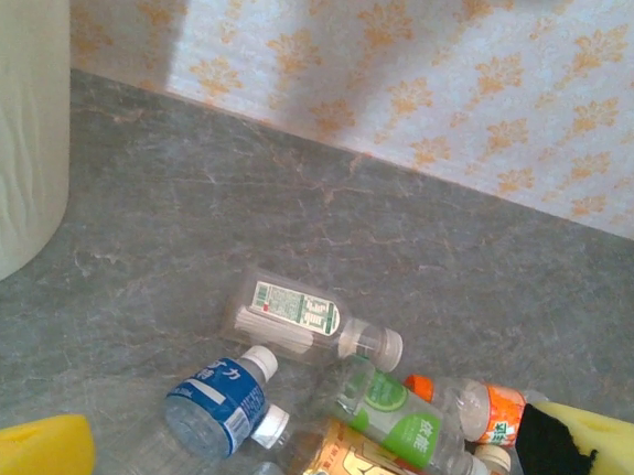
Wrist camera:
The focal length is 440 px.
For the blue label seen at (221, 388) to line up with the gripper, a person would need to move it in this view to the right.
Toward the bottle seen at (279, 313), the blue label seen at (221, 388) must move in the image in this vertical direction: up.
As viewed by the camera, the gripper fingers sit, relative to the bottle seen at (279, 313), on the right.
